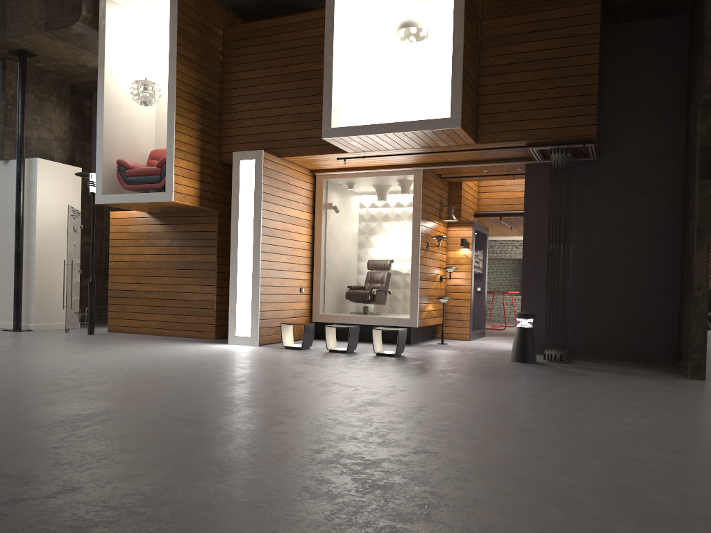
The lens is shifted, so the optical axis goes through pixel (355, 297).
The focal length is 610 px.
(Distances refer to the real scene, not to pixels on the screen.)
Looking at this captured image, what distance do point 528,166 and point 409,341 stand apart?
350 cm

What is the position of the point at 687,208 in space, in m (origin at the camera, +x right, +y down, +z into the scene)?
(4.49, -1.20, 8.32)

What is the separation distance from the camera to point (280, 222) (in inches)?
400

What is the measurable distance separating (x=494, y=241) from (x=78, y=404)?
16.3m

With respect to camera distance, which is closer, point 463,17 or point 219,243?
point 463,17

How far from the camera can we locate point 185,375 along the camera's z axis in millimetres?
6429

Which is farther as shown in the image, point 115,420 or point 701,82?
point 701,82

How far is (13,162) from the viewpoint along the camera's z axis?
11634mm

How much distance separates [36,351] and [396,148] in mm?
5752

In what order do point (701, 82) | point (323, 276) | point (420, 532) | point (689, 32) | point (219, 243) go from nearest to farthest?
point (420, 532), point (701, 82), point (689, 32), point (219, 243), point (323, 276)

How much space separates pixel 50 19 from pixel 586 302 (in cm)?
983

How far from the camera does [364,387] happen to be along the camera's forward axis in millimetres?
5939

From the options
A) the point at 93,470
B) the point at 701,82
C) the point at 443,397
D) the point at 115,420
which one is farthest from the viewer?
the point at 701,82

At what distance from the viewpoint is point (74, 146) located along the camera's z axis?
513 inches

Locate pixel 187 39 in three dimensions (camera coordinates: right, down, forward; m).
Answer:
(-2.65, -4.06, 9.68)

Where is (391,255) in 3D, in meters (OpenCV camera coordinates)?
(0.72, -0.84, 12.43)

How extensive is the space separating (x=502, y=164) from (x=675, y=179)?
8.24 ft

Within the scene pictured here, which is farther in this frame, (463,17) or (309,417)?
(463,17)

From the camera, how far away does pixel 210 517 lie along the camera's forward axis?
2.53m

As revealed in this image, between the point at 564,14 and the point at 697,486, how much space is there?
713 cm

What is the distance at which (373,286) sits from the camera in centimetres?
1201

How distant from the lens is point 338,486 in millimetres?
2967

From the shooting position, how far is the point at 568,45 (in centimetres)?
827
